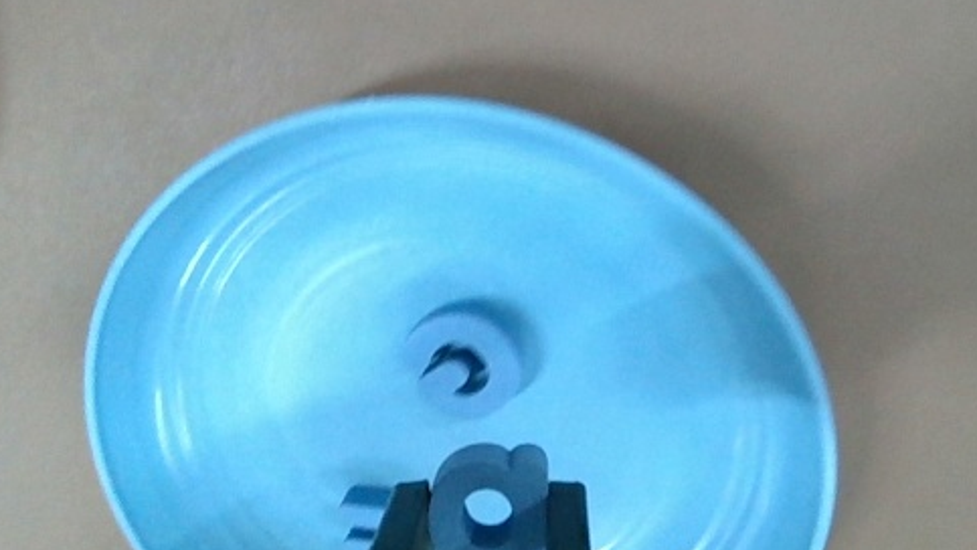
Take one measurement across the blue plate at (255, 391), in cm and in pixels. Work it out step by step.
True size ~ 18.8 cm
Edges: (87, 362), (811, 345)
Apparent size = sqrt((811 - 87)**2 + (362 - 345)**2) = 724 px
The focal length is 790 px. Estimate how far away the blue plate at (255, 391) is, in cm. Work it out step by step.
Depth = focal length * true size / apparent size = 790 * 18.8 / 724 = 20.5 cm
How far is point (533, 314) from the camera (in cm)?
20.7
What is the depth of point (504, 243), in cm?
20.0
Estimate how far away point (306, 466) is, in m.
0.234
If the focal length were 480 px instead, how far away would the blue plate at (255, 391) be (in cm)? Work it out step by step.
Depth = focal length * true size / apparent size = 480 * 18.8 / 724 = 12.5 cm
